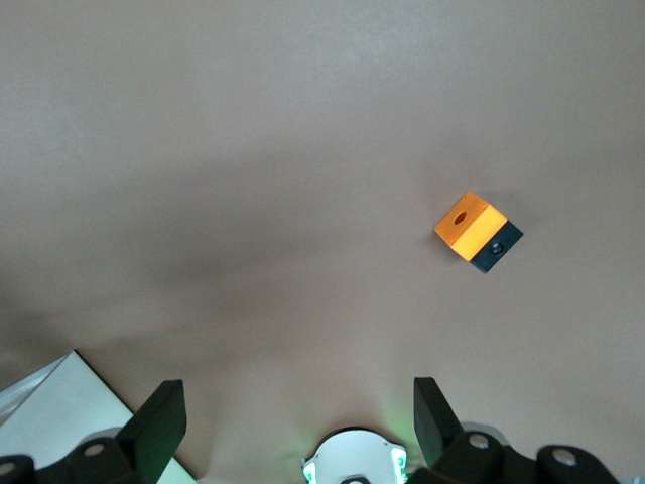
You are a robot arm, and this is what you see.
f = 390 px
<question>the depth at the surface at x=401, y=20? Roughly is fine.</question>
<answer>Roughly 0.46 metres from the viewpoint.</answer>
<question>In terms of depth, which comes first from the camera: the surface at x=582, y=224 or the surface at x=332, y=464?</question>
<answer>The surface at x=582, y=224 is closest.</answer>
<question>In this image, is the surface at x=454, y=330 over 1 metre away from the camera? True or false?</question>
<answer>False.</answer>
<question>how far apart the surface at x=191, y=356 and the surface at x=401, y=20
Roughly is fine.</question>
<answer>Roughly 0.57 metres in a straight line.</answer>
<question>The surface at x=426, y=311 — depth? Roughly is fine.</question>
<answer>0.61 metres or so.</answer>
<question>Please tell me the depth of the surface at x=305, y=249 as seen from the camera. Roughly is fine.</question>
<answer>Its depth is about 0.57 metres.</answer>
